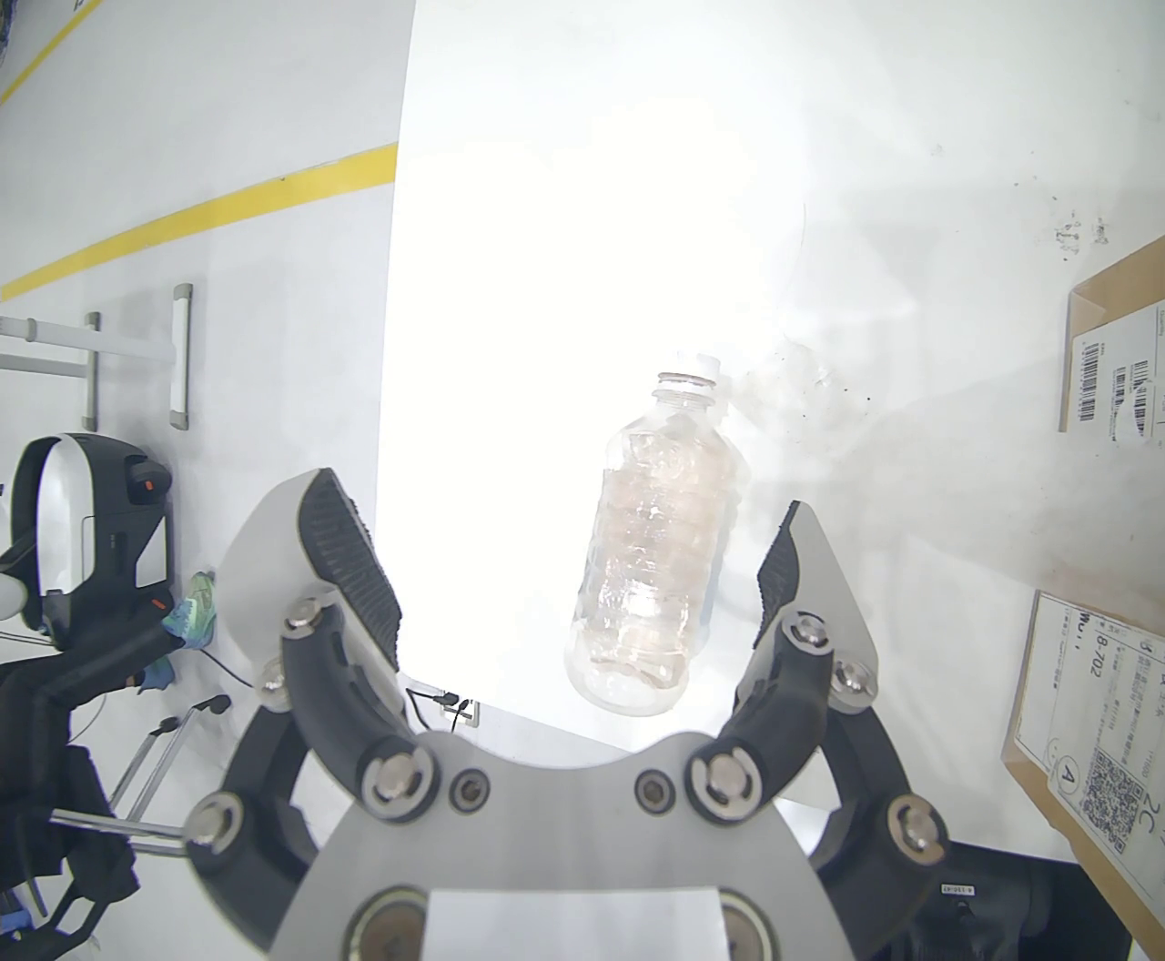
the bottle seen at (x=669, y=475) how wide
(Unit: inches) 2.5 inches.
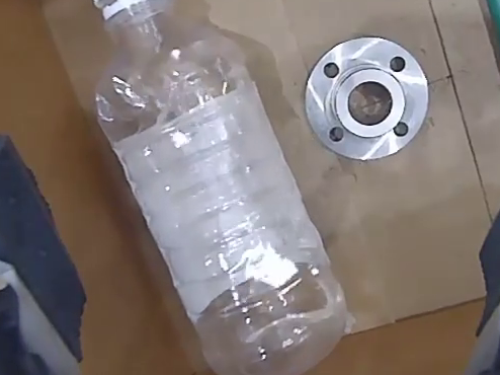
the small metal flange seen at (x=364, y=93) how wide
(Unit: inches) 2.2 inches.
